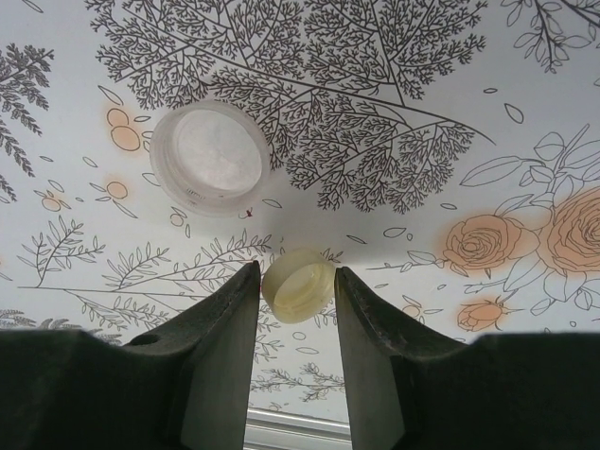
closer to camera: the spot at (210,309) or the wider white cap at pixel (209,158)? the spot at (210,309)
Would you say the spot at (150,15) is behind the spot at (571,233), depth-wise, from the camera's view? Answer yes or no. no
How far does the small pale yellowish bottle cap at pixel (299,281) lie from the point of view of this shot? 14.3 centimetres
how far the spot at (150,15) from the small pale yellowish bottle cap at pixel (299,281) 10.3 centimetres
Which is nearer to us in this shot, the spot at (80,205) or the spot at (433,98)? the spot at (433,98)
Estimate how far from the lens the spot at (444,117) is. 12.1 centimetres
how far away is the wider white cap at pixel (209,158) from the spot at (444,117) 8.0 centimetres
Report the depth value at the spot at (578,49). 10.7 centimetres
